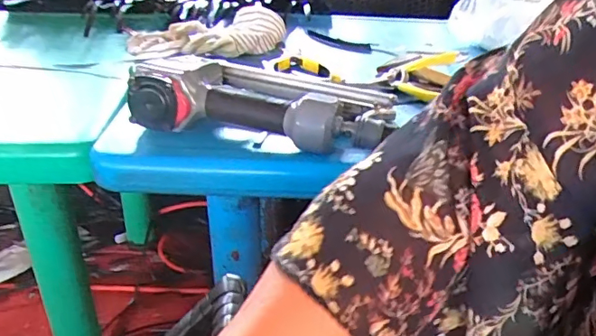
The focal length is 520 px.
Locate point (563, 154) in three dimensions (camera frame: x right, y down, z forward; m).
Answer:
(0.101, -0.005, 0.196)

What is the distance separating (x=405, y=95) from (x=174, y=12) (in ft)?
1.88

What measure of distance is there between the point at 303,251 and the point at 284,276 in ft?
0.05

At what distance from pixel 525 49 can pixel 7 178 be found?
0.49m

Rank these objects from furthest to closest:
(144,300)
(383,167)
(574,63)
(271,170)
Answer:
(144,300) → (271,170) → (383,167) → (574,63)

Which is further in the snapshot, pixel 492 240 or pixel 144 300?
pixel 144 300

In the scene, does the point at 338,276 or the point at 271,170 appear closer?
the point at 338,276

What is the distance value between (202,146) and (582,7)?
0.36 m

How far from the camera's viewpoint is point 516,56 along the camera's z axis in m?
0.22

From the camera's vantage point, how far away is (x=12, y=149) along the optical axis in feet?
1.65

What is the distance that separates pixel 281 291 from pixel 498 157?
0.361 ft

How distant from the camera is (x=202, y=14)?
37.48 inches

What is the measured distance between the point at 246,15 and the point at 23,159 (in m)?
0.44

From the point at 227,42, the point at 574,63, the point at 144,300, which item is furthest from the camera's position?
the point at 144,300

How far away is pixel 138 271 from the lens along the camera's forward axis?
110.8 cm

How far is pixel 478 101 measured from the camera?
231mm

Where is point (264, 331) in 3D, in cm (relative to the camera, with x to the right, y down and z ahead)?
(-1.4, 6.8, 21.4)

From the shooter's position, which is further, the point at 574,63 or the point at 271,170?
the point at 271,170

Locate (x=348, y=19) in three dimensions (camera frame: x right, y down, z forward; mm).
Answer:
(95, -280, 972)

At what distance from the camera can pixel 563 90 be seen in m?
0.20

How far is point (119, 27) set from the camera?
3.103 feet

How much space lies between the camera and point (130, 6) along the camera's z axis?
0.98 m

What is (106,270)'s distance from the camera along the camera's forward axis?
3.648 ft
